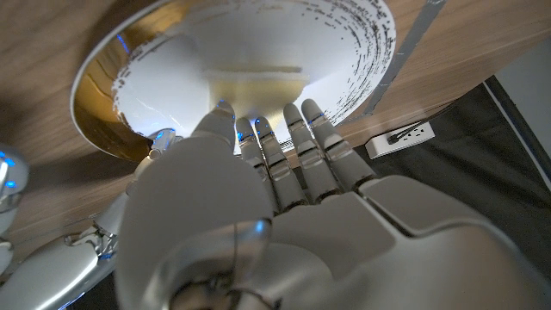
Q: distance between the point at (393,137) and the point at (103,71), in inches? A rough figure will do.
Answer:
21 in.
Is the point at (179,126) less than 3 in away from where the picture was taken?
Answer:
No.
How far does the point at (404,41) sit from the point at (179,126), in inches? A rough figure will do.
Answer:
8 in.
Which of the point at (249,63) and the point at (122,169) is at the front, depth-wise?
Answer:
The point at (249,63).
